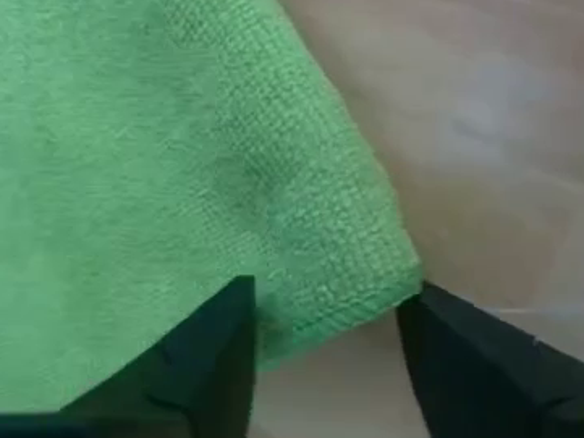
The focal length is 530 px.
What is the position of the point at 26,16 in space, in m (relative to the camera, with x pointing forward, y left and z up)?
(0.142, 0.073, 0.055)

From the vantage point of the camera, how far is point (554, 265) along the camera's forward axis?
0.101 metres

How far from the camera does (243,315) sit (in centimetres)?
8.5

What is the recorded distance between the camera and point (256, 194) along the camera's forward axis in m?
0.116

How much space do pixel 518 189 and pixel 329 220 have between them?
0.037 m

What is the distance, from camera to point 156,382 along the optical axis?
0.207 feet

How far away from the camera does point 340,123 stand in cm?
10.5

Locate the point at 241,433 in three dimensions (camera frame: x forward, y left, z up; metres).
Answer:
(0.090, 0.009, -0.037)

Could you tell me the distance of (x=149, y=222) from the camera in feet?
0.438

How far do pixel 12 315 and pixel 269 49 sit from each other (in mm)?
120

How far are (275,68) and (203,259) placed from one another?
0.159 feet

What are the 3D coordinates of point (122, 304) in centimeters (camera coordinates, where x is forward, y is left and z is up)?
(14.3, 4.6, -2.3)

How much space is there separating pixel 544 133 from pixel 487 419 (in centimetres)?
5.4

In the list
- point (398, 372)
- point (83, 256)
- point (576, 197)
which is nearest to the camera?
point (576, 197)

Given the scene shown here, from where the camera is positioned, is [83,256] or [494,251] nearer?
[494,251]

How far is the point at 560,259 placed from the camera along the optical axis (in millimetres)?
101

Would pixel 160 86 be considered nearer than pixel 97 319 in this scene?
Yes

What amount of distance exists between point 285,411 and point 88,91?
3.90 inches

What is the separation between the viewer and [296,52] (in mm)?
108

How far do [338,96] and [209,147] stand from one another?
0.032 m

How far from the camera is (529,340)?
7.8 cm

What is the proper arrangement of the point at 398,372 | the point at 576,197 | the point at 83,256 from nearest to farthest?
the point at 576,197, the point at 398,372, the point at 83,256
